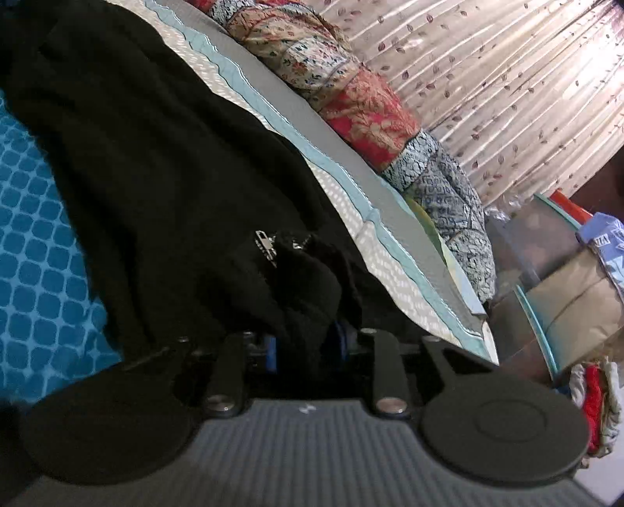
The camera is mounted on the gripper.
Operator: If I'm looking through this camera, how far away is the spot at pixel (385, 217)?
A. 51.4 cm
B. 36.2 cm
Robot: A. 51.4 cm
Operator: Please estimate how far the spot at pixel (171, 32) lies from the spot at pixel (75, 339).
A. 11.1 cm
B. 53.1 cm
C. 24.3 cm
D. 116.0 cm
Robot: B. 53.1 cm
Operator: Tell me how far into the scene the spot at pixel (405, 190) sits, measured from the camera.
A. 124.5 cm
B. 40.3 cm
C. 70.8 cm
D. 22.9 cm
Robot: C. 70.8 cm
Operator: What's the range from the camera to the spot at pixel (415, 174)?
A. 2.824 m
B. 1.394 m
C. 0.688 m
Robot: C. 0.688 m
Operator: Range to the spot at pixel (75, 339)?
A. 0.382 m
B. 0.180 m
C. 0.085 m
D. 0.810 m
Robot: C. 0.085 m
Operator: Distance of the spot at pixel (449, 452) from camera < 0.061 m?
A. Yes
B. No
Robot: A. Yes
